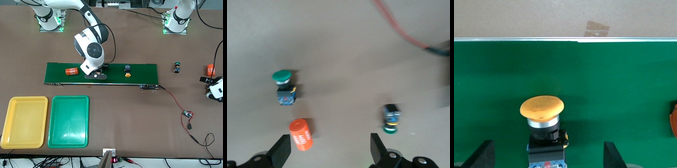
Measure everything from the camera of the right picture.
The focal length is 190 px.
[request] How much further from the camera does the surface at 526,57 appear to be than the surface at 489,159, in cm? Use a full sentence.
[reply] In this image, the surface at 526,57 is behind the surface at 489,159 by roughly 2.4 cm.
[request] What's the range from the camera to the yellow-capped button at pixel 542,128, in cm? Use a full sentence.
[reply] The distance from the camera to the yellow-capped button at pixel 542,128 is 15.3 cm.
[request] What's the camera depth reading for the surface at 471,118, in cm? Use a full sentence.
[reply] The depth of the surface at 471,118 is 18.0 cm.
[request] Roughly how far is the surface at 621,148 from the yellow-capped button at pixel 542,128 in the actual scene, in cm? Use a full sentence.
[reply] The estimated distance from the yellow-capped button at pixel 542,128 to the surface at 621,148 is 10.2 cm.
